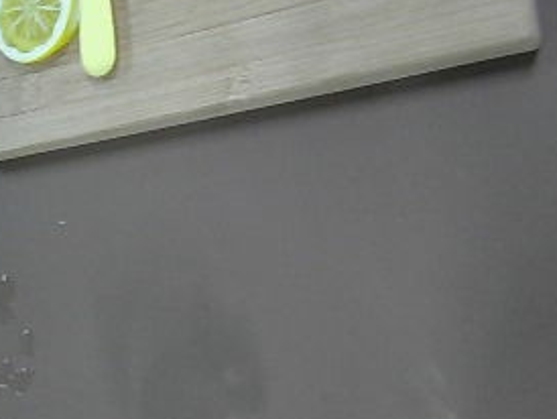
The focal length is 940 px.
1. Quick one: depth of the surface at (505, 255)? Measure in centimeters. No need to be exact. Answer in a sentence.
The surface at (505, 255) appears at a camera distance of 42 centimeters.
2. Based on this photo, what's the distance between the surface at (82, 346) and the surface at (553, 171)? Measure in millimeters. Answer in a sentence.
The estimated distance from the surface at (553, 171) to the surface at (82, 346) is 268 millimeters.
